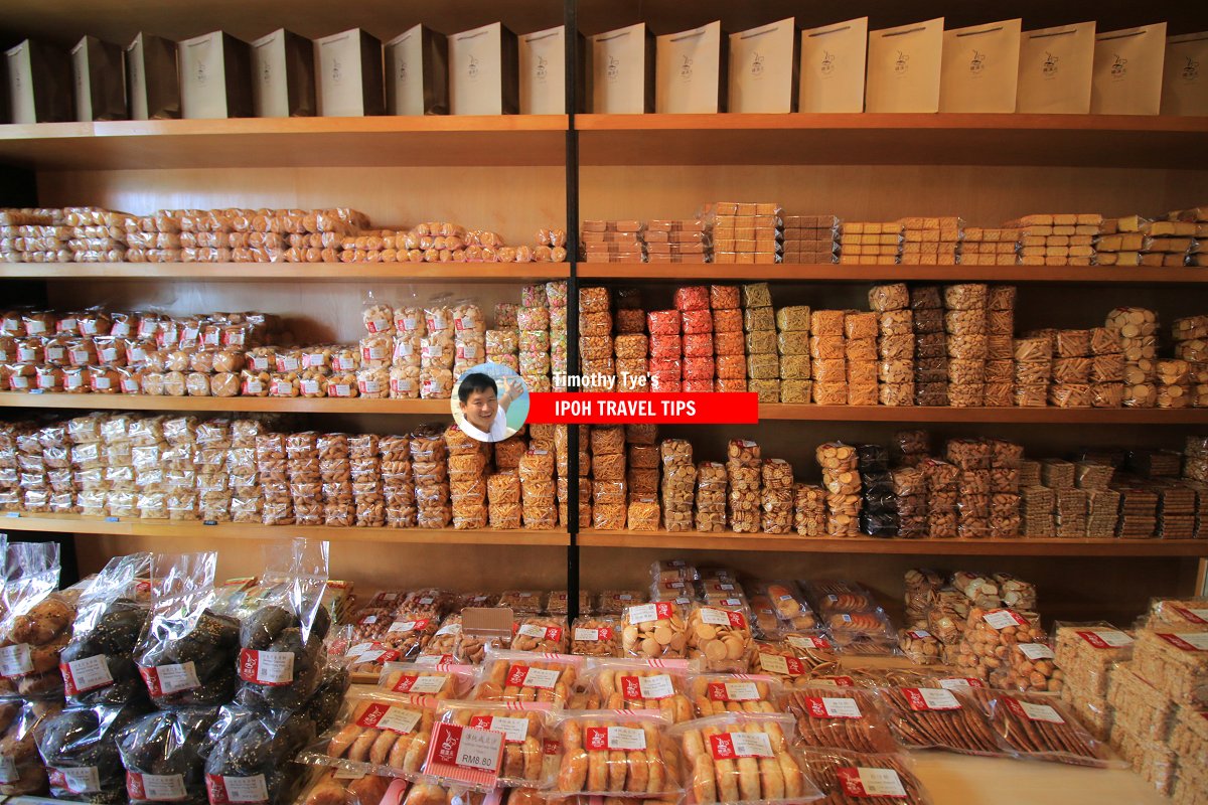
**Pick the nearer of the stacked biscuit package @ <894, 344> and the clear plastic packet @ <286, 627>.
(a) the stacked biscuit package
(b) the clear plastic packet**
b

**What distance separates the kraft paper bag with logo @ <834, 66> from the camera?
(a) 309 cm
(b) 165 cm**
b

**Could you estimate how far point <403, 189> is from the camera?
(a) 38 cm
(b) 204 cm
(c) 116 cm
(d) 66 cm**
b

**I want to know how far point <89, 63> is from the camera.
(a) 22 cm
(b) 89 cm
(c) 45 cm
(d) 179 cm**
d

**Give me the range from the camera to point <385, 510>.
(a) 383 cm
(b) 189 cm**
b

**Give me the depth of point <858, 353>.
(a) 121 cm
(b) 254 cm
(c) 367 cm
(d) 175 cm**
d

